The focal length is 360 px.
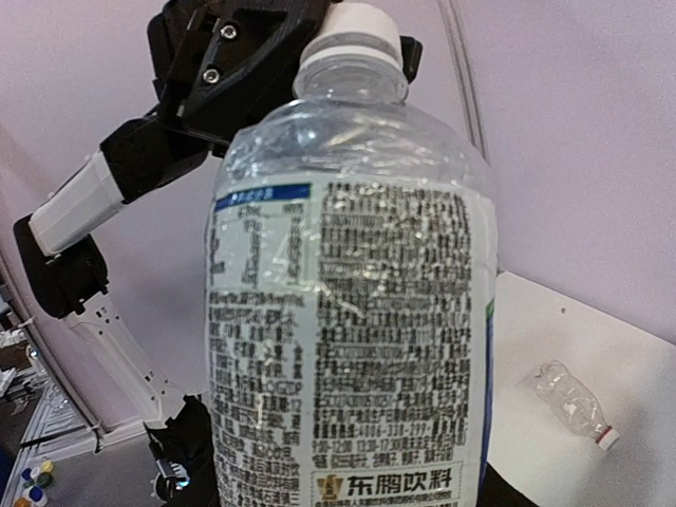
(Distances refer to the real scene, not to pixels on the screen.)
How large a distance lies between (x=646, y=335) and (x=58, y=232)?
2.946 ft

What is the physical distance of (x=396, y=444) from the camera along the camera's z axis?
5.0 cm

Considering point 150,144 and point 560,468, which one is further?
point 560,468

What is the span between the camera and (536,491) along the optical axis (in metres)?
0.33

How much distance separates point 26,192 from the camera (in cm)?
46.1

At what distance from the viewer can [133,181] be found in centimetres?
24.5

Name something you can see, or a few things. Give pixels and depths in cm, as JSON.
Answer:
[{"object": "small white cap", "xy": [605, 436], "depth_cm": 33.7}]

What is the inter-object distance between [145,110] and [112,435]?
0.65 m

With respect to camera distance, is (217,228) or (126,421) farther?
(126,421)

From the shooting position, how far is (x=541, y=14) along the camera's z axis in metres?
0.49

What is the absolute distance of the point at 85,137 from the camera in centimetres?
48.3

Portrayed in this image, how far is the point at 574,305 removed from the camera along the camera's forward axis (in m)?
0.64

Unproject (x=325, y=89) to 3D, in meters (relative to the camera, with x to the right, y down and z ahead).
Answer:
(-0.003, -0.040, 0.083)

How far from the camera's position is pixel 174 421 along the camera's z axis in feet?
1.37

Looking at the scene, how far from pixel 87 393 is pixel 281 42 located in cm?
78.9

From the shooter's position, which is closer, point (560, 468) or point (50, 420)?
point (560, 468)

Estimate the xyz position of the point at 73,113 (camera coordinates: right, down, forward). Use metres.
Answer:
(-0.451, -0.235, 0.463)

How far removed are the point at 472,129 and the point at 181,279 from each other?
0.70 meters
